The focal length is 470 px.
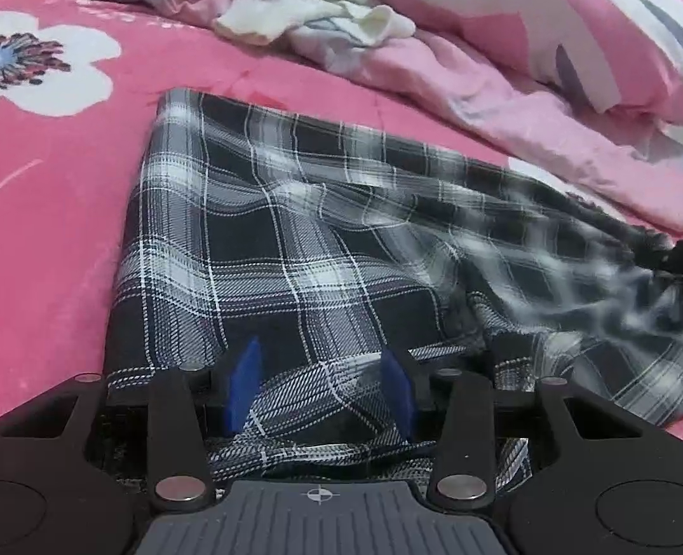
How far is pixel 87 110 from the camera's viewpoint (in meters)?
0.264

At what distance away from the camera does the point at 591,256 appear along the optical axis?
0.333m

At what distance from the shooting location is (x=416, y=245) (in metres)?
0.238

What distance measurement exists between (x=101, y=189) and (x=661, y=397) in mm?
309

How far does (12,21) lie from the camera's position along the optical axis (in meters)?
0.331

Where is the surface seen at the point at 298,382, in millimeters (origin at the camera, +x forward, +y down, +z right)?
(144, 33, -13)

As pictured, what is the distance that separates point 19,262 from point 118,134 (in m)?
0.132

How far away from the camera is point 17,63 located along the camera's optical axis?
0.921 feet

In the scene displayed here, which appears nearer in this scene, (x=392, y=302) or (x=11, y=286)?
(x=11, y=286)

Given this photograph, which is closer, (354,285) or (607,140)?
(354,285)

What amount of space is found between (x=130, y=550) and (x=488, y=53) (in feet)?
2.421

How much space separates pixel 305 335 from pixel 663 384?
201mm

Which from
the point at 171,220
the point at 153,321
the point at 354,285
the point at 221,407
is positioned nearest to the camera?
the point at 221,407

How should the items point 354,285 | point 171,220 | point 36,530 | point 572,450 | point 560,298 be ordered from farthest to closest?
point 560,298 → point 354,285 → point 171,220 → point 572,450 → point 36,530

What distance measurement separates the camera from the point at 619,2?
0.506m

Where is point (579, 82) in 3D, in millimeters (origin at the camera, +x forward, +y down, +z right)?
(613, -287, 366)

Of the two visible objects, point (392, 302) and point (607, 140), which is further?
point (607, 140)

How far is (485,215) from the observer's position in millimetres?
305

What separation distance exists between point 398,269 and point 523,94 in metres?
0.529

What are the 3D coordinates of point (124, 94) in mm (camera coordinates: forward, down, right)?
(301, -131, -158)

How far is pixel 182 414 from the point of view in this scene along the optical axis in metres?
0.080

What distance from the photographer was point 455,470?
2.64 inches
